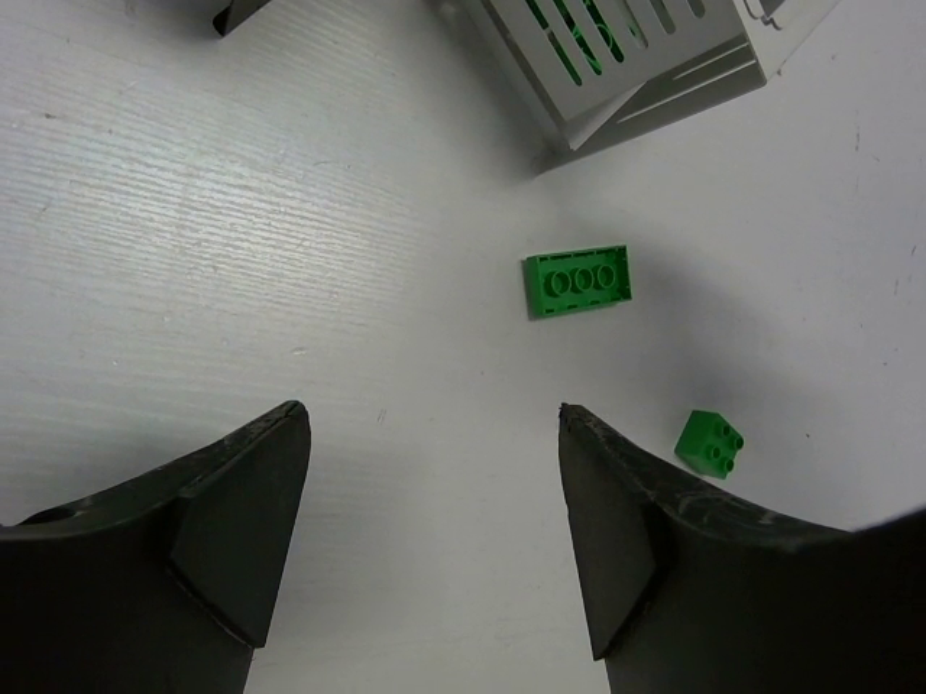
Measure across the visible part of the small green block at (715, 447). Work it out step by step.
True size ≈ 3.7 cm
Opposite edges: (682, 431), (735, 457)
Size in pixels = √((735 - 682)² + (457 - 431)²) = 59 px
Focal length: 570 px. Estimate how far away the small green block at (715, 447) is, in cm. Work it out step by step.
Depth = focal length · true size / size in pixels = 570 · 3.7 / 59 = 35.7 cm
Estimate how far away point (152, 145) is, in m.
0.22
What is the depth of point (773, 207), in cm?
40.3
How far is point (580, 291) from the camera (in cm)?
30.7
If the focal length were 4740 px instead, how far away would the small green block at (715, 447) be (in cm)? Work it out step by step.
Depth = focal length · true size / size in pixels = 4740 · 3.7 / 59 = 297.3 cm
